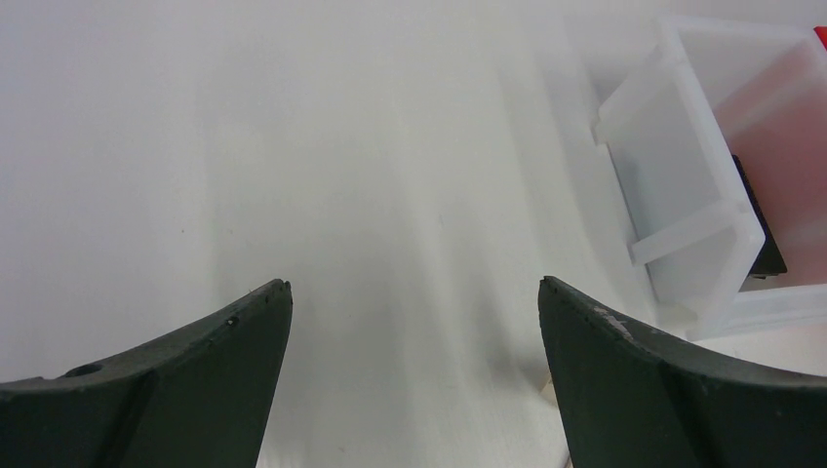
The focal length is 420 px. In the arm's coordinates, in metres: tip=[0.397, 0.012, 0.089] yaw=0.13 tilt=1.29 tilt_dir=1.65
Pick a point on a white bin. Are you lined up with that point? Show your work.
White bin: at (730, 77)
Going straight down, the gripper lands at: (390, 330)
Offset right in the picture ~ 0.229 m
Offset up in the picture ~ 0.171 m
Picture right, in the arm's axes = (cos(yaw), sin(yaw)) = (cos(0.13), sin(0.13)) = (0.992, 0.130)
Picture up, in the arm's axes = (-sin(yaw), cos(yaw)) = (-0.130, 0.992)
Move = offset right * picture right + offset up * picture up = 0.229 * (0.992, 0.130) + 0.171 * (-0.130, 0.992) = (0.205, 0.199) m
New position = tip + move = (0.397, 0.012) + (0.205, 0.199) = (0.602, 0.211) m
Distance to move = sqrt(0.205**2 + 0.199**2) = 0.286 m
Lined up (within 0.02 m)? 0.286 >= 0.02, so no
